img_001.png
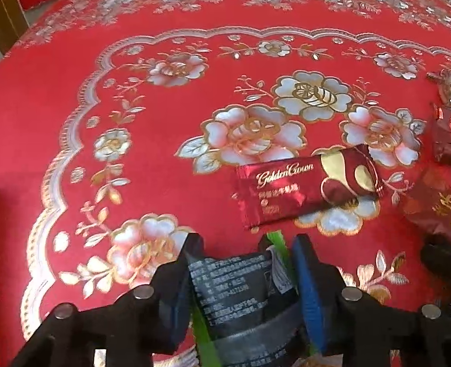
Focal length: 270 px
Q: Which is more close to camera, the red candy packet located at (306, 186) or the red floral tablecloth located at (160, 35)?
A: red candy packet
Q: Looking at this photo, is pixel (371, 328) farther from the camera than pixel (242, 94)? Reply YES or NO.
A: NO
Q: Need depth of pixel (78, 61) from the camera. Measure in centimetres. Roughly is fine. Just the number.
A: 23
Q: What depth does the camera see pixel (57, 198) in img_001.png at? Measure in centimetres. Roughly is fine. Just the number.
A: 15
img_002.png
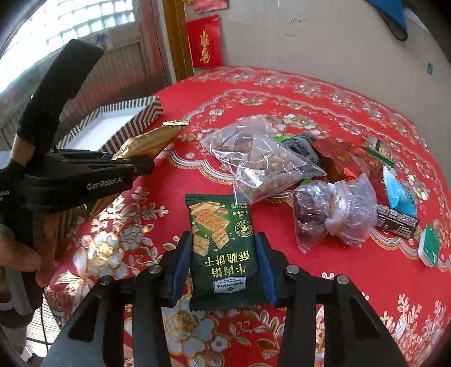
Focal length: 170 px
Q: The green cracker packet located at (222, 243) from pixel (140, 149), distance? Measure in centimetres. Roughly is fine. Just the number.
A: 13
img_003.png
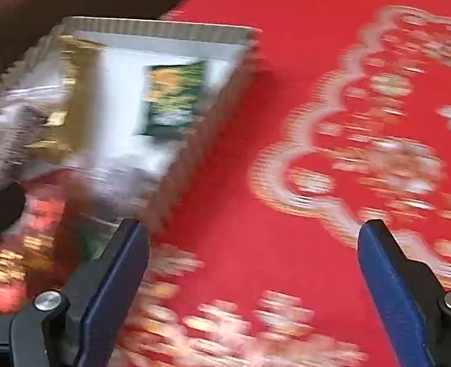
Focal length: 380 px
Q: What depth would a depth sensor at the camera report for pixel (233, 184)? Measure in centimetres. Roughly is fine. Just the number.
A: 24
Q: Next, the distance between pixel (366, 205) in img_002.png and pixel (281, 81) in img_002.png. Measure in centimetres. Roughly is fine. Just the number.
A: 45
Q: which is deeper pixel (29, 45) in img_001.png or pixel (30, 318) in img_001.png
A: pixel (29, 45) in img_001.png
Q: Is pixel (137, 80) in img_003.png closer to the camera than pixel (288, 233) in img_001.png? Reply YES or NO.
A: NO
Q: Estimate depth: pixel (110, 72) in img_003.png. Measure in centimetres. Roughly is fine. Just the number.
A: 34
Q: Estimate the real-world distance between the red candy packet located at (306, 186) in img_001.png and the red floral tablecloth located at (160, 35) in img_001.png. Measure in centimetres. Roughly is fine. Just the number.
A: 21
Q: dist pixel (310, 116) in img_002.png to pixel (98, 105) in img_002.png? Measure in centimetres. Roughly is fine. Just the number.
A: 64
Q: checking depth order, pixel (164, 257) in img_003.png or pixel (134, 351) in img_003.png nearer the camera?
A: pixel (134, 351) in img_003.png
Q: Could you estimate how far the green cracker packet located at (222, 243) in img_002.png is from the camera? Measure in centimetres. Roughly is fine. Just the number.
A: 11
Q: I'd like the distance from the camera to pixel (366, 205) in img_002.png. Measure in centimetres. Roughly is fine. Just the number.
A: 10
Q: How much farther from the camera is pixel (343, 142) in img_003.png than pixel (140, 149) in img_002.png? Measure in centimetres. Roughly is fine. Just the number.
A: 8
